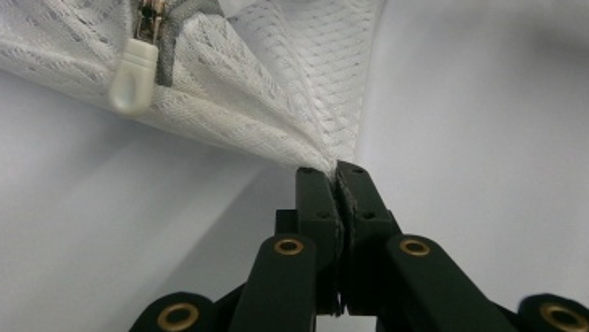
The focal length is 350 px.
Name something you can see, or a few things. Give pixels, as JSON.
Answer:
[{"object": "mesh", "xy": [312, 128]}]

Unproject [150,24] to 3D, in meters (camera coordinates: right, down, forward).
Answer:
(-0.033, -0.032, 0.081)

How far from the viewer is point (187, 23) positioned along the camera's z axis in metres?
0.083

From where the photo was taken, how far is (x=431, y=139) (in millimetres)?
158

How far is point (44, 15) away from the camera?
0.275 feet

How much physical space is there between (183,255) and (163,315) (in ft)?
0.201

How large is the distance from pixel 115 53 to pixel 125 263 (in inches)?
2.47

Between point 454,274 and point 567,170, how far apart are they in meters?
0.156

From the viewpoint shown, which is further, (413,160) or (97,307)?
(413,160)

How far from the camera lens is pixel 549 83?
0.198 m

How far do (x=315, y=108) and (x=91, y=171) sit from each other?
0.081m

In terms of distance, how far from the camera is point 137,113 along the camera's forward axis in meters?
0.082

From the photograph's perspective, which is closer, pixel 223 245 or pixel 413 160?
pixel 223 245

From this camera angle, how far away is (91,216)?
0.112m

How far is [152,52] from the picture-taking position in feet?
0.261

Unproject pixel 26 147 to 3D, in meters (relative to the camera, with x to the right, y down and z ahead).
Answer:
(-0.090, -0.006, 0.117)

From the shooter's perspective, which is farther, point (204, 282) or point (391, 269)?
point (204, 282)

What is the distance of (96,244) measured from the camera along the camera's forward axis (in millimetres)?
109
